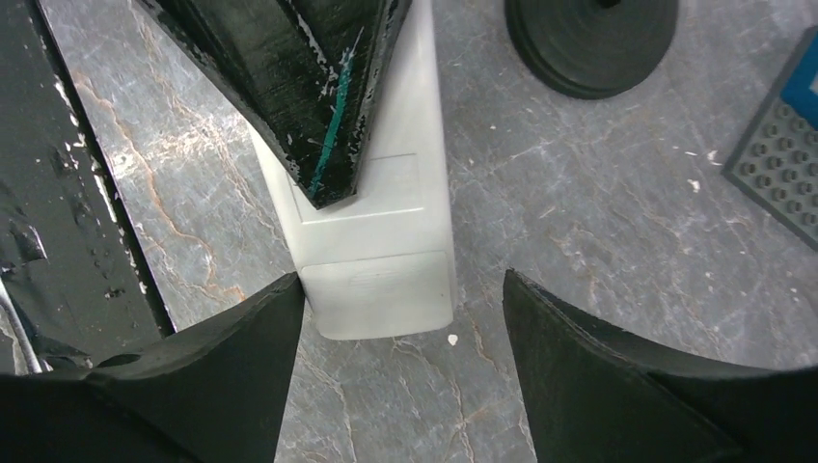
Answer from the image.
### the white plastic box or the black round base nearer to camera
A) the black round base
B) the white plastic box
B

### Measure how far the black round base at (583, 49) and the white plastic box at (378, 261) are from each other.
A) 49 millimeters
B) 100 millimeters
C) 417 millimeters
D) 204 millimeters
D

